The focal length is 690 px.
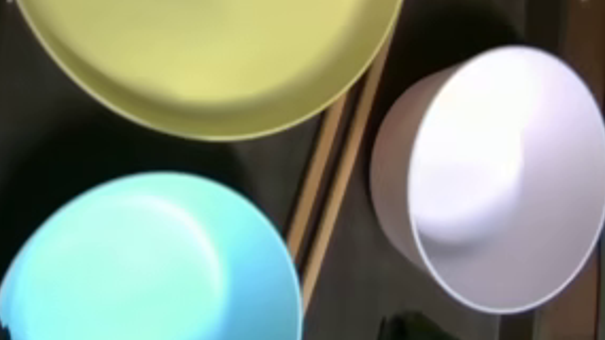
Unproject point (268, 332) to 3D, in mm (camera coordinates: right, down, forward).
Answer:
(-15, 66, 289)

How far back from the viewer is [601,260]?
43.3 centimetres

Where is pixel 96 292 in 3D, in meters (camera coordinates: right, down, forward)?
(-0.086, 0.051, 0.284)

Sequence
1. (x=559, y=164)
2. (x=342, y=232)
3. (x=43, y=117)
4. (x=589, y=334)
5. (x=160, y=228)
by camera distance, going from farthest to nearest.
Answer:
1. (x=589, y=334)
2. (x=559, y=164)
3. (x=342, y=232)
4. (x=160, y=228)
5. (x=43, y=117)

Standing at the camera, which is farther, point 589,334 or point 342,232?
point 589,334

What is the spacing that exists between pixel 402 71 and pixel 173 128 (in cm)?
13.1

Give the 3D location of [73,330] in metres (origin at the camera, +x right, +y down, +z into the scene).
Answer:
(-0.095, 0.066, 0.281)

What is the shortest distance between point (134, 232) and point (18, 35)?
0.095 meters

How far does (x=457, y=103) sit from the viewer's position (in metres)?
0.367

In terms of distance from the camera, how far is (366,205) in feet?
1.144

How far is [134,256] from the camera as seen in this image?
290mm

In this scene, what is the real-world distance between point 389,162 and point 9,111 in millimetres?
168

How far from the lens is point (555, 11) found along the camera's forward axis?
1.310 feet

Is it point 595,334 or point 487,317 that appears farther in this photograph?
point 595,334

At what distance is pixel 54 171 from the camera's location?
10.66 inches

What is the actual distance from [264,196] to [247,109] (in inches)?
1.67

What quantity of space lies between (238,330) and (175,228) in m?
0.051

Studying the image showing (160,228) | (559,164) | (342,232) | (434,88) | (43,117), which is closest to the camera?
(43,117)

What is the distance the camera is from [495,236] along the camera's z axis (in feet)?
1.245

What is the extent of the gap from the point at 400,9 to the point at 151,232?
16.4cm

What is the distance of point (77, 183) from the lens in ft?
0.906

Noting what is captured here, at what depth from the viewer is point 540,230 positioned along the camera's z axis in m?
0.369

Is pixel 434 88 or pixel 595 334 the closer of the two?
pixel 434 88
